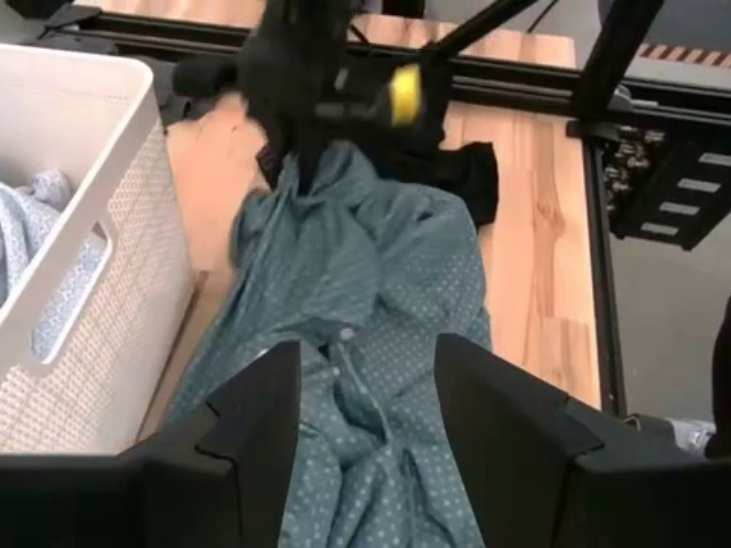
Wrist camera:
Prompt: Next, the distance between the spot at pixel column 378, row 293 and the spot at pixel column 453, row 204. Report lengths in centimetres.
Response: 12.1

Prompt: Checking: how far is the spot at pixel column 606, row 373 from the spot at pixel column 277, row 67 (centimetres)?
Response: 36.8

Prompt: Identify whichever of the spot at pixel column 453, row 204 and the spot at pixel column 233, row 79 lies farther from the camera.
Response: spot at pixel column 453, row 204

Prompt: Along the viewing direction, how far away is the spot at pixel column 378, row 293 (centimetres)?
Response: 42.1

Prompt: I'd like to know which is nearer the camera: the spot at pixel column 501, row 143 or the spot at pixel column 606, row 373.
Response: spot at pixel column 606, row 373

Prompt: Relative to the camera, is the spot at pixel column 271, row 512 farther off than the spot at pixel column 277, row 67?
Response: no

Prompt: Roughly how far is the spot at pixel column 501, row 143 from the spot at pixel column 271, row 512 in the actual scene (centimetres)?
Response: 58.8

